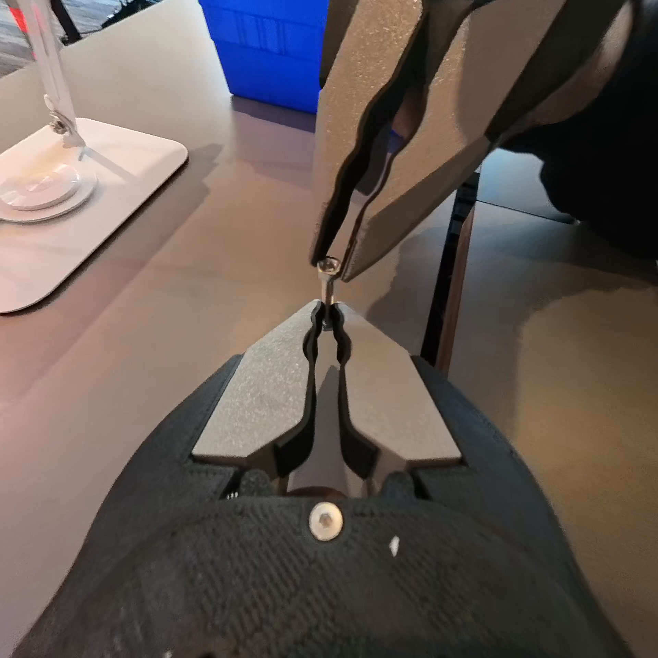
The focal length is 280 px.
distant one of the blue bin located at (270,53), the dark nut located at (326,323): The blue bin.
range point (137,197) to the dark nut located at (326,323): 24 cm.
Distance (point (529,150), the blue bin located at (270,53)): 28 cm.
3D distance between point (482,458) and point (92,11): 417 cm.
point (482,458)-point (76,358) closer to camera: Point (482,458).
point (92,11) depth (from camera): 238 cm.
